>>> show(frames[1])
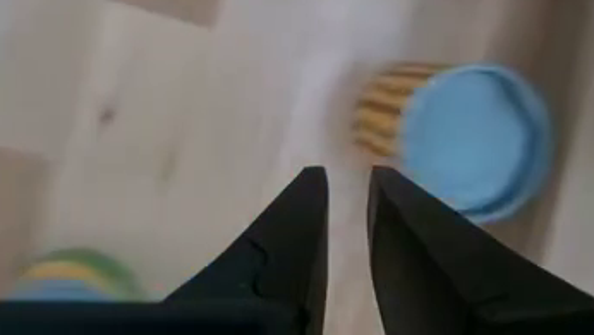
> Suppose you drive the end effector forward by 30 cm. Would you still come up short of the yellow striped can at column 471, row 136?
No
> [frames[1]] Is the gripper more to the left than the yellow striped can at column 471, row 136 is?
Yes
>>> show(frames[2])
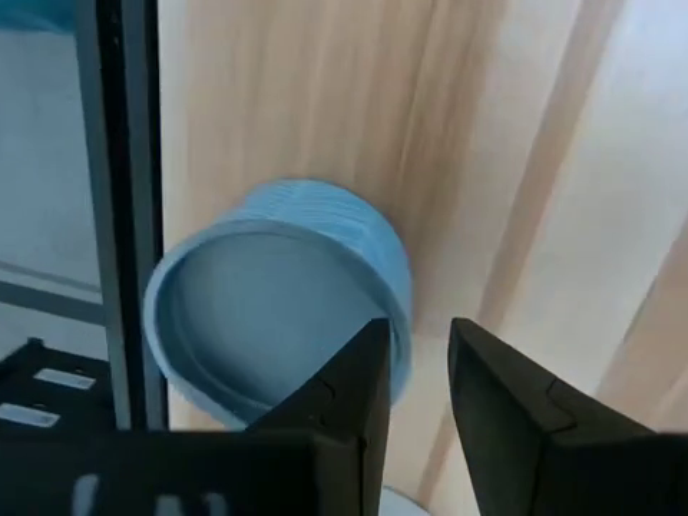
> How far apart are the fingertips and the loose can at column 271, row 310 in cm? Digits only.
4
